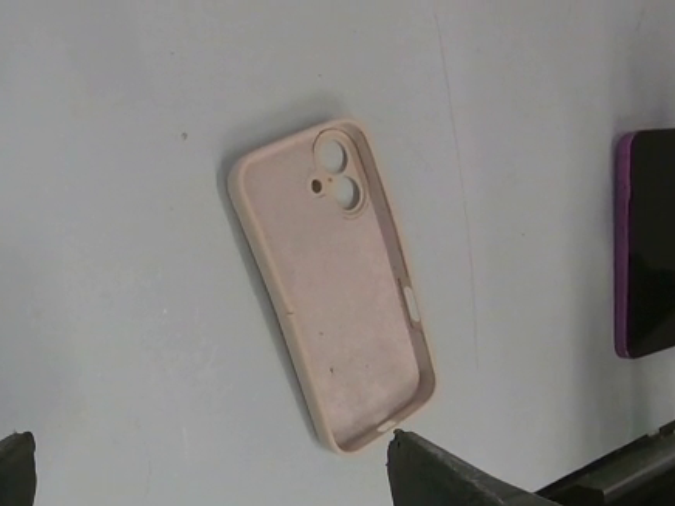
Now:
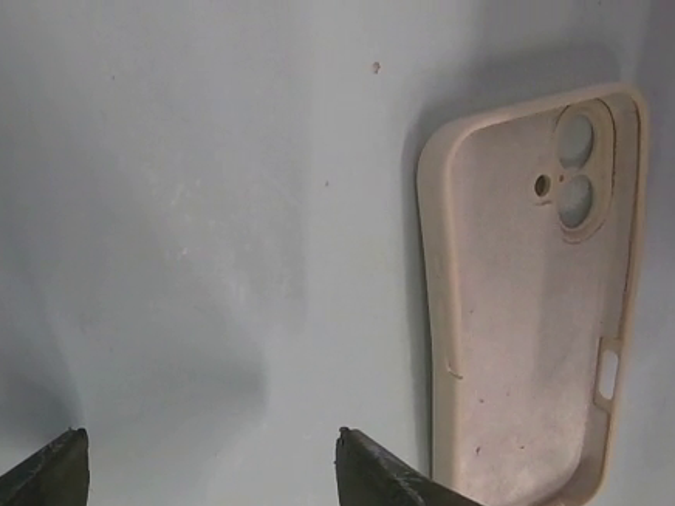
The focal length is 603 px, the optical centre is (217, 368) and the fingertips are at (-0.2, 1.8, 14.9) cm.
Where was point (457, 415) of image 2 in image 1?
[301, 342]
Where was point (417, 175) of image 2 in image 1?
[229, 194]
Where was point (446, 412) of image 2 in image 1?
[294, 342]
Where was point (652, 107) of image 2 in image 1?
[375, 128]
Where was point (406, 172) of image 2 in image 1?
[220, 193]
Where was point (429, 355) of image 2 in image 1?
[272, 307]
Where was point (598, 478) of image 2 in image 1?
[433, 381]
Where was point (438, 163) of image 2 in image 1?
[235, 183]
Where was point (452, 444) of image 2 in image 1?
[308, 367]
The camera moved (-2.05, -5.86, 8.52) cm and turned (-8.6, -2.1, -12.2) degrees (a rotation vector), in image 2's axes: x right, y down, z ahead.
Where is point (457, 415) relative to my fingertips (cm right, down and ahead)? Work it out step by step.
Same point in image 1: (301, 342)
Lens distortion: small
Corrected for the turn = (301, 342) rotated by (8.6, 2.1, 12.2) degrees = (338, 272)
Disparity in y = 272 − 415 = -143 px
Pixels from centre = 272 − 368 = -96 px
Depth = (focal length × move down − pixels from centre × move ahead) ÷ disparity = (603 × (-5.86) − (-96) × 8.52) ÷ (-143) = (-3533.58 − (-817.92)) ÷ (-143) = -2715.66 ÷ (-143) = 19.0 cm
Right of the camera = (x − centre x) × depth ÷ focal length = (457 − 217) × 19.0 ÷ 603 = 7.6 cm
Down from the camera = (y − centre y) × depth ÷ focal length = (415 − 368) × 19.0 ÷ 603 = 1.5 cm
Offset = (right, down, depth) − fingertips = (7.6, 1.5, 19.0) − (-0.2, 1.8, 14.9) = (7.8, -0.3, 4.1) cm
Between the fingers? no
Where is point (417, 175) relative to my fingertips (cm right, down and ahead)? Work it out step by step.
Same point in image 1: (229, 194)
Lens distortion: small
Corrected for the turn = (229, 194) rotated by (8.6, 2.1, 12.2) degrees = (301, 100)
Disparity in x = 301 − 417 = -116 px
Pixels from centre = 301 − 217 = 84 px
Depth = (focal length × move right − pixels from centre × move ahead) ÷ disparity = (603 × (-2.05) − 84 × 8.52) ÷ (-116) = (-1236.15 − 715.68) ÷ (-116) = -1951.83 ÷ (-116) = 16.8 cm
Right of the camera = (x − centre x) × depth ÷ focal length = (417 − 217) × 16.8 ÷ 603 = 5.6 cm
Down from the camera = (y − centre y) × depth ÷ focal length = (175 − 368) × 16.8 ÷ 603 = -5.4 cm
Offset = (right, down, depth) − fingertips = (5.6, -5.4, 16.8) − (-0.2, 1.8, 14.9) = (5.8, -7.2, 1.9) cm
Between the fingers? no
